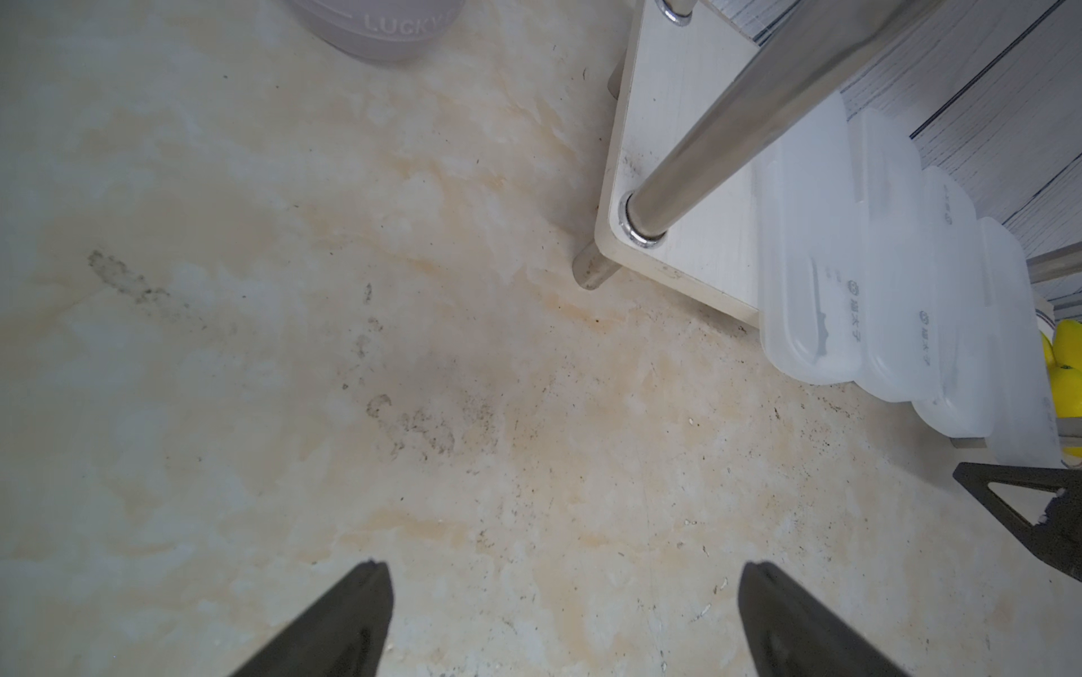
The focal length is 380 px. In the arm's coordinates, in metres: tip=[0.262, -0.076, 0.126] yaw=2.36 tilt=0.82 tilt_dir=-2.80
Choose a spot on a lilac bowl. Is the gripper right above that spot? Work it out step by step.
Lilac bowl: pixel (381, 29)
Where the gripper would land: (462, 516)
Error right in the image ~ -0.059 m
Error up in the image ~ 0.213 m
Image right, in the arm's axes = (cos(yaw), sin(yaw)) = (cos(2.36), sin(2.36)) = (-0.710, 0.704)
Image up, in the arm's axes = (-sin(yaw), cos(yaw)) = (-0.704, -0.710)
Move = error right * image right + error up * image up = -0.059 * (-0.710, 0.704) + 0.213 * (-0.704, -0.710) = (-0.108, -0.193) m
New position = tip + move = (0.262, -0.076) + (-0.108, -0.193) = (0.154, -0.269) m
Distance to move = sqrt((-0.108)**2 + (-0.193)**2) = 0.221 m
Lined up (within 0.02 m)? 0.221 >= 0.02, so no
